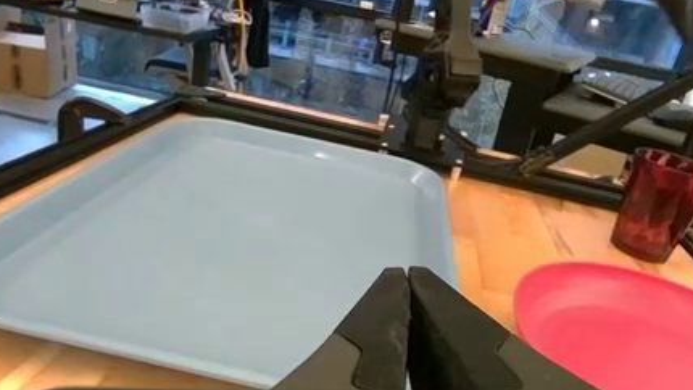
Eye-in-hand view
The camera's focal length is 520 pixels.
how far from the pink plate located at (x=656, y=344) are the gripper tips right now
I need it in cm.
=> Straight-line range from the fingertips to the pink plate: 42.9 cm.
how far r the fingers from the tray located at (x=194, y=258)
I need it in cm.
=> Straight-line range from the fingertips to the tray located at (x=194, y=258): 35.8 cm.
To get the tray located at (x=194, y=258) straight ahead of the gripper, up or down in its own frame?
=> In the gripper frame, the vertical direction toward the tray located at (x=194, y=258) is down.
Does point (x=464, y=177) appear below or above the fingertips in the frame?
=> In the frame, point (x=464, y=177) is above the fingertips.
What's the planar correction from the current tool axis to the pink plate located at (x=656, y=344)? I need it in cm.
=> The alignment correction needed for the pink plate located at (x=656, y=344) in the gripper frame is 24.8 cm right and 21.3 cm down.
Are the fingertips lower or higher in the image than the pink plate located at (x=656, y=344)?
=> In the image, the fingertips appear higher than the pink plate located at (x=656, y=344).
